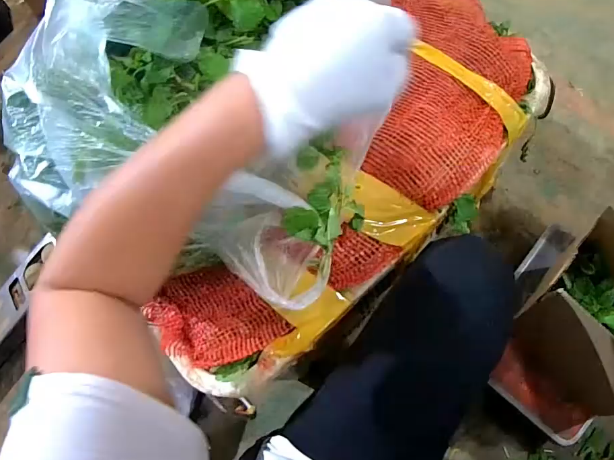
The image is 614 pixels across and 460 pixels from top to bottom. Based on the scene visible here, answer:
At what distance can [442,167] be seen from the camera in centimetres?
43.2

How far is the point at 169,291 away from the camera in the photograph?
0.496 metres

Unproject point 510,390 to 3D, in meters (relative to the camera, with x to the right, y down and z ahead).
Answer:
(0.337, 0.272, 0.594)

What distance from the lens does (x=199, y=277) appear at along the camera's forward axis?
0.492m

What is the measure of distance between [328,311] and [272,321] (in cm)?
6.2

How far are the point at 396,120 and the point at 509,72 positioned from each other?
17.7 cm

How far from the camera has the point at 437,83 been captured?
1.528ft

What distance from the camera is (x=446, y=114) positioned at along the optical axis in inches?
17.62

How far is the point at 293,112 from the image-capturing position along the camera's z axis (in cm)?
19.7

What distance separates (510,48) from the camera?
47.0cm

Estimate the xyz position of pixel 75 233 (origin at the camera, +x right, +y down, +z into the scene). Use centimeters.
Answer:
(-13.7, 0.3, 21.7)

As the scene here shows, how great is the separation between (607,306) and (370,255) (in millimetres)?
357

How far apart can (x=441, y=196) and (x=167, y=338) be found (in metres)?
0.353

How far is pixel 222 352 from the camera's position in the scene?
42.9cm

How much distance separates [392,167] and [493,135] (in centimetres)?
13.1

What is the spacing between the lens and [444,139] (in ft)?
1.426

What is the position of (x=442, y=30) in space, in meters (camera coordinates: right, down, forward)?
(0.177, -0.264, 0.479)

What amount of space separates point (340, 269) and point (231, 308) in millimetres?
132
